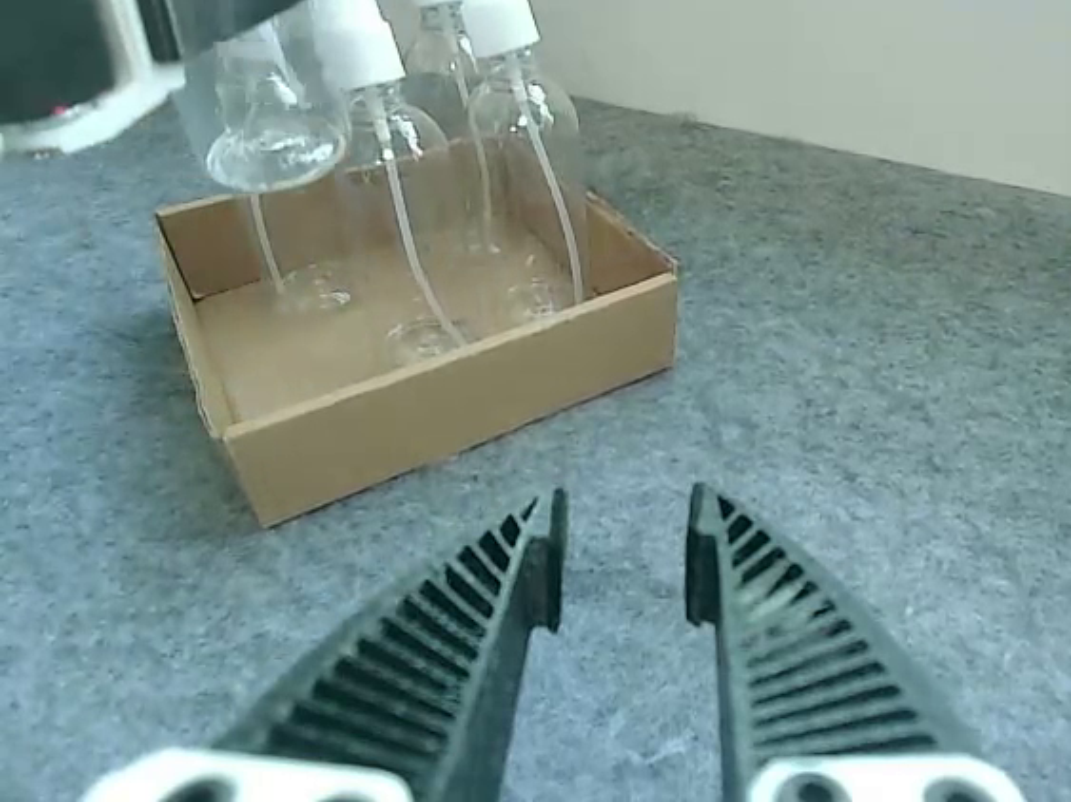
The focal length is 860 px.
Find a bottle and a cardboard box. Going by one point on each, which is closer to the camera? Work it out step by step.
Bottle: at (522, 116), depth ≈ 28.8 cm
Cardboard box: at (307, 436), depth ≈ 25.0 cm
Compare the depths: 25.0 < 28.8
Closer: cardboard box
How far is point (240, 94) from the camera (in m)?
0.218
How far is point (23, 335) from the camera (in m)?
0.344
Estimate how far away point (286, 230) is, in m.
0.349
